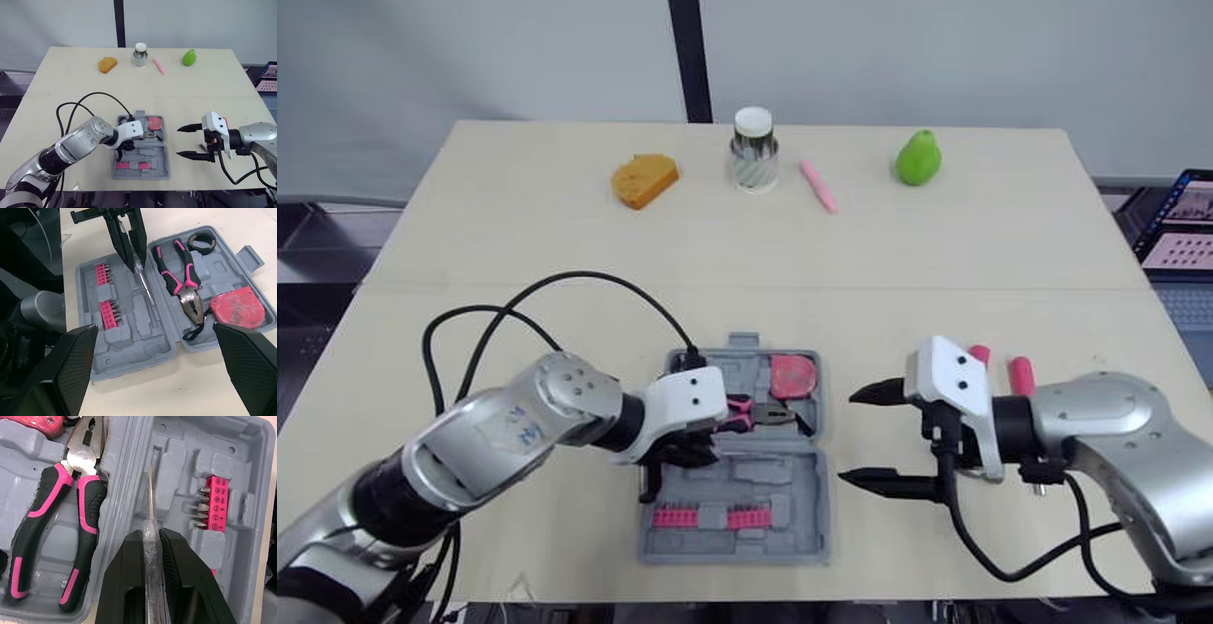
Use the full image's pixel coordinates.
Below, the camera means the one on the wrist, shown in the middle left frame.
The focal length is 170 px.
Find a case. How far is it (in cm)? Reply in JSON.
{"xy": [138, 355], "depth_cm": 22.1}
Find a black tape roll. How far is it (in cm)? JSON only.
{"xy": [204, 249], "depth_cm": 27.4}
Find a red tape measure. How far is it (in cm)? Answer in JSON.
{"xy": [237, 307], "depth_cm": 21.4}
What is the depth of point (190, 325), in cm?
22.0
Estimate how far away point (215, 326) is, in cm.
9.9
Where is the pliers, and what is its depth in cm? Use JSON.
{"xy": [189, 298], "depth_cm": 23.7}
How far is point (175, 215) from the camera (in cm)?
35.6
